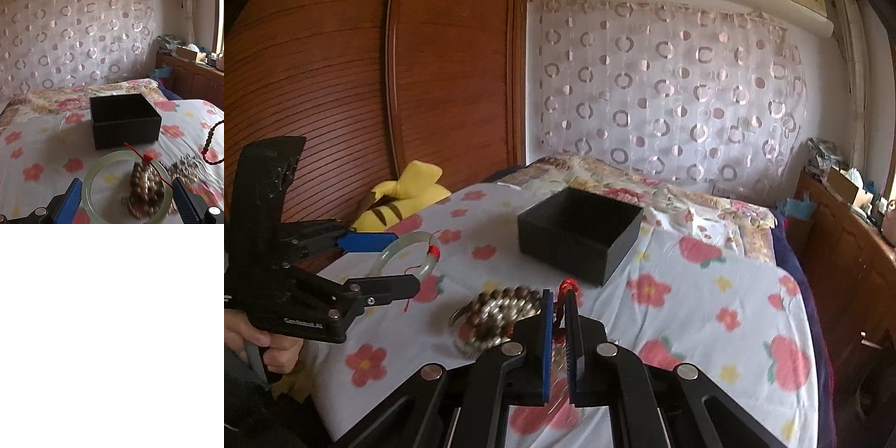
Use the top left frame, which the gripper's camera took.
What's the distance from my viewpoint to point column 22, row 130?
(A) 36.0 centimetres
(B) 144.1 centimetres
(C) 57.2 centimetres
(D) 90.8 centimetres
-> (A)
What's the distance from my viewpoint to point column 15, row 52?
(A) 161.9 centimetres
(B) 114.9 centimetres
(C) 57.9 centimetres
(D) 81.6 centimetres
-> (A)
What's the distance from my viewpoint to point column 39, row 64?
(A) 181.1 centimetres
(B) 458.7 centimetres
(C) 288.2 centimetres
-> (A)
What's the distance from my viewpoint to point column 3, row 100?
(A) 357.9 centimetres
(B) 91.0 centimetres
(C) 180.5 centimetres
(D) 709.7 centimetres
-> (C)
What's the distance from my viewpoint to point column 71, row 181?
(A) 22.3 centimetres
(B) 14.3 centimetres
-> (A)
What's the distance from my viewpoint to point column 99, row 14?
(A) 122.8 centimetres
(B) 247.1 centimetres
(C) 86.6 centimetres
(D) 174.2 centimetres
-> (D)
